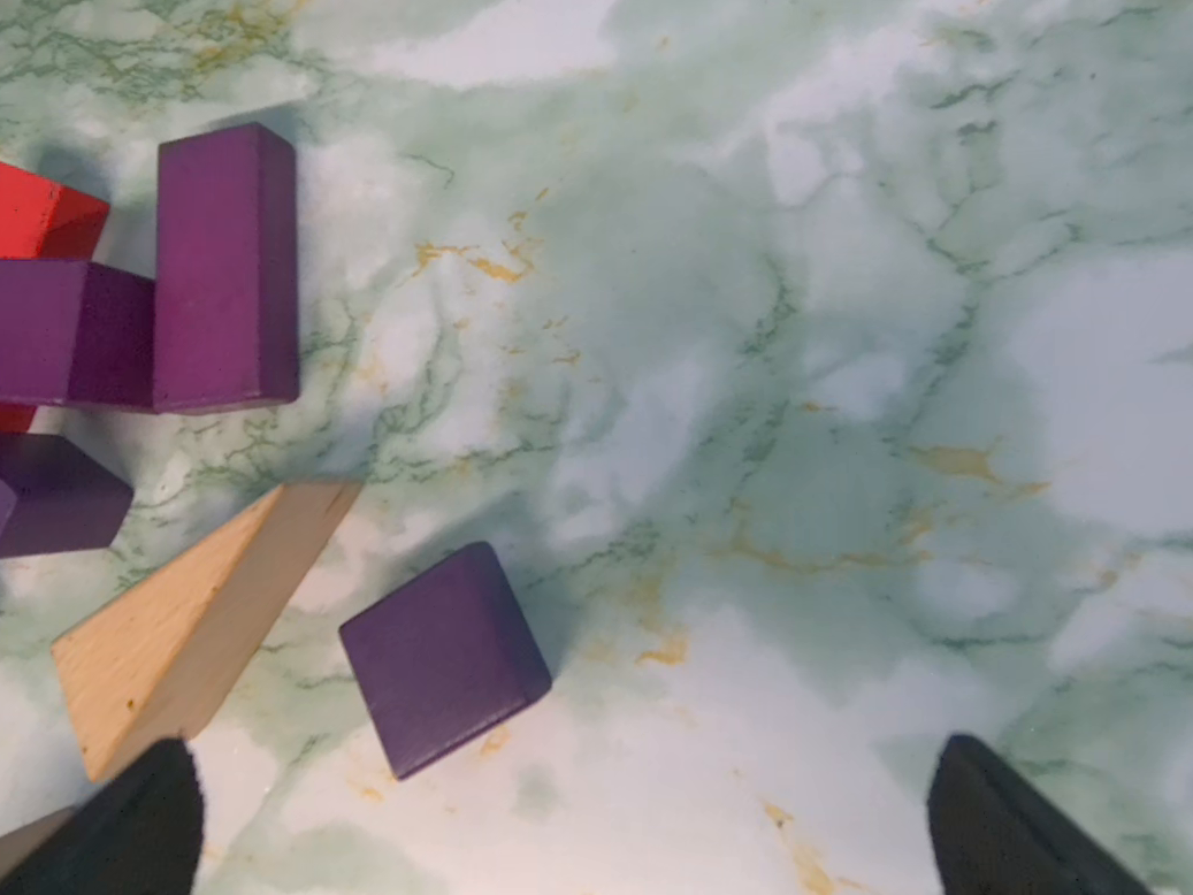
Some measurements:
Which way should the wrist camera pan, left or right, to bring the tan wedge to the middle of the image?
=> Left.
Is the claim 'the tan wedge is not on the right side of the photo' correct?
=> Yes.
